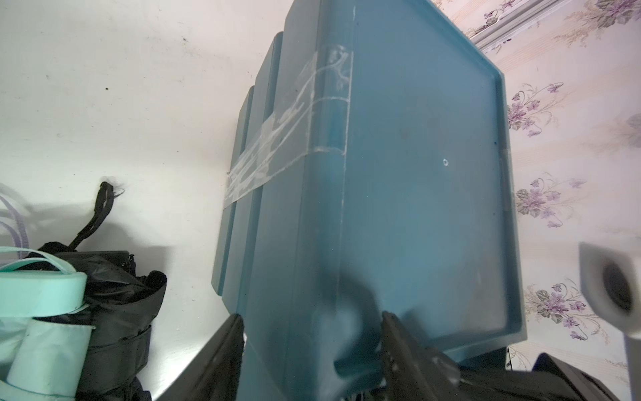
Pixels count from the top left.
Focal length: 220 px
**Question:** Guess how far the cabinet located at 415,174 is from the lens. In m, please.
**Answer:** 0.126

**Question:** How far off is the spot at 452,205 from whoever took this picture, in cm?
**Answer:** 14.1

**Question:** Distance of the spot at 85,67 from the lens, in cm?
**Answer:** 23.3

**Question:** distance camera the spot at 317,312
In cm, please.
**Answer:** 7.7

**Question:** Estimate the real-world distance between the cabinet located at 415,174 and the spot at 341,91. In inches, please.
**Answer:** 2.4

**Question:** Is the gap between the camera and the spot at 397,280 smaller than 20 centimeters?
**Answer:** yes

